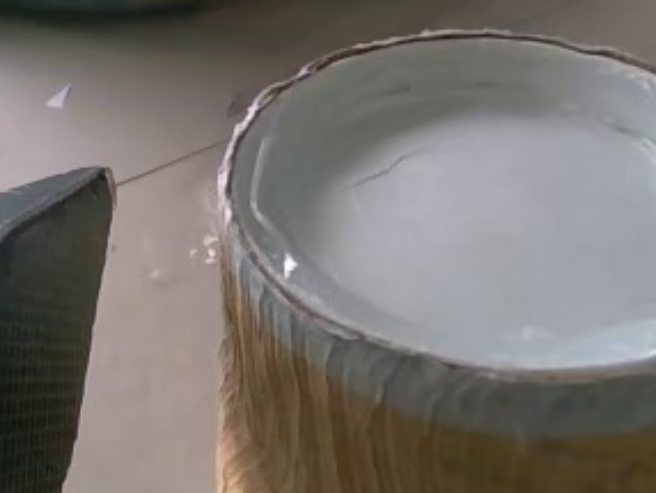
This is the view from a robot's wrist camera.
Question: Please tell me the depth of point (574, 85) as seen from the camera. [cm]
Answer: 9.4cm.

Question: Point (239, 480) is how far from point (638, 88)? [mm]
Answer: 55mm.

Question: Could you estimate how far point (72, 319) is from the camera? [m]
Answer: 0.089m.

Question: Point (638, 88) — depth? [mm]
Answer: 91mm.

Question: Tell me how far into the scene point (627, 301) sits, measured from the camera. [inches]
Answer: 2.8in.

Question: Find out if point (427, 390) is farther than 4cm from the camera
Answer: Yes.

